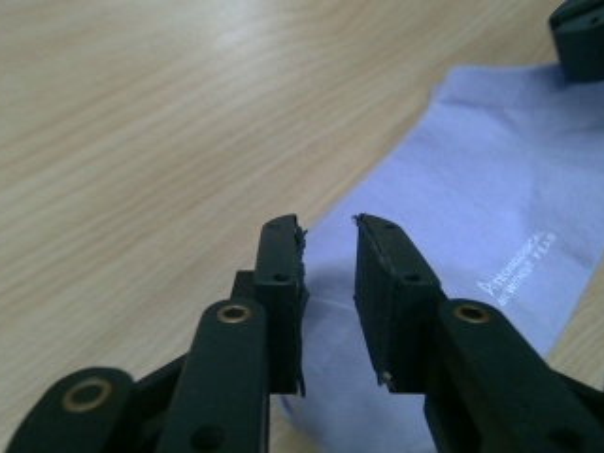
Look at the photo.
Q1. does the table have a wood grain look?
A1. yes, it has light wood grain running across it.

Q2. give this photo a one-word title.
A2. cloth

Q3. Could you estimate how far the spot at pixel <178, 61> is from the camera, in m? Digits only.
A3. 0.195

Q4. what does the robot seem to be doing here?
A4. it seems to be handling or folding a piece of cloth on a table.

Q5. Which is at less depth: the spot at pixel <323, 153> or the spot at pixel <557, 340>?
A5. spot at pixel <557, 340>

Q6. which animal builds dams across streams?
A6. the beaver

